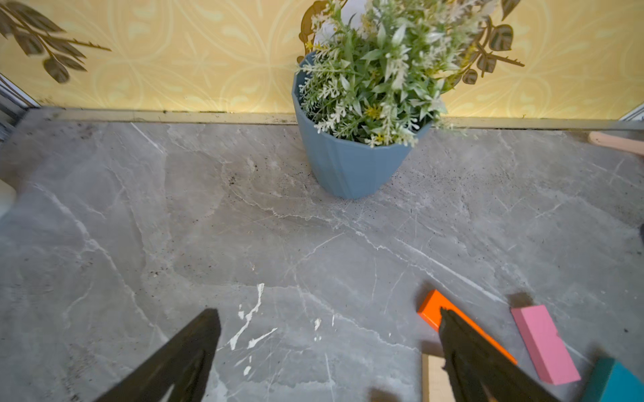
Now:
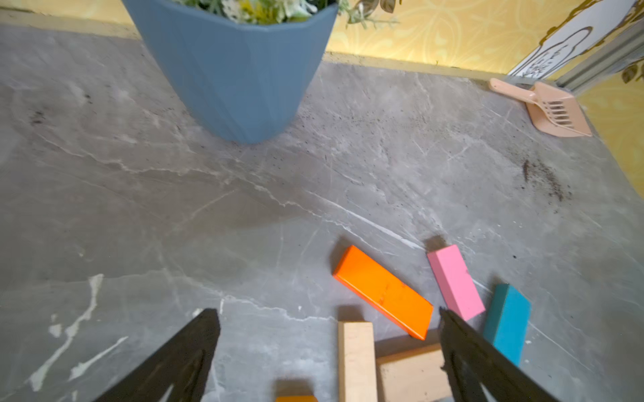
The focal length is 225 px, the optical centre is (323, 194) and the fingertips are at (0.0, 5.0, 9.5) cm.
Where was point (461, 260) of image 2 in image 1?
[550, 322]
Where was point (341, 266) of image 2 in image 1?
[425, 306]
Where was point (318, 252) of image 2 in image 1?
[405, 290]
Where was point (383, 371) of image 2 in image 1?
out of view
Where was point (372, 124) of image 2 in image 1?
[453, 181]
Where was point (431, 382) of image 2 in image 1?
out of view
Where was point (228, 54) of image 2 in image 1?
[361, 159]
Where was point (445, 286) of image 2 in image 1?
[531, 344]
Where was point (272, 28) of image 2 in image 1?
[391, 146]
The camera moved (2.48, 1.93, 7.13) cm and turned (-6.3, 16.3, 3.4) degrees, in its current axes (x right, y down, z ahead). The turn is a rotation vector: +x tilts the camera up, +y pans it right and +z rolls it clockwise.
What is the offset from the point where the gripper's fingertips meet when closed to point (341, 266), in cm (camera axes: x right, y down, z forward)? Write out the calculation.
In image 1: (425, 306)
Lens distortion: small
With the camera's turn undone = (425, 306) rotated by (6.3, -16.3, -3.4) degrees = (357, 265)
Disparity in x = 357 − 341 = 16 px
Pixels from centre = 357 − 323 = 34 px
Depth = (focal length × move right − pixels from centre × move ahead) / disparity = (225 × 2.48 − 34 × 7.13) / 16 = (558 − 242.42) / 16 = 315.58 / 16 = 19.7 cm
Right of the camera ≈ 1.5 cm
Down from the camera ≈ 5.9 cm
From the fingertips = (right, down, depth) − fingertips = (1.5, 5.9, 19.7) − (0.0, 5.0, 9.5) = (1.5, 0.9, 10.2) cm
Between the fingers? no
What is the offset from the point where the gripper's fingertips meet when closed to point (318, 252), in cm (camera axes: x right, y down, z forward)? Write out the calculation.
In image 1: (405, 290)
Lens distortion: small
With the camera's turn undone = (405, 290) rotated by (6.3, -16.3, -3.4) degrees = (340, 254)
Disparity in x = 340 − 318 = 22 px
Pixels from centre = 340 − 323 = 17 px
Depth = (focal length × move right − pixels from centre × move ahead) / disparity = (225 × 2.48 − 17 × 7.13) / 22 = (558 − 121.21) / 22 = 436.79 / 22 = 19.9 cm
Right of the camera ≈ -0.5 cm
Down from the camera ≈ 4.8 cm
From the fingertips = (right, down, depth) − fingertips = (-0.5, 4.8, 19.9) − (0.0, 5.0, 9.5) = (-0.5, -0.2, 10.4) cm
Between the fingers? no
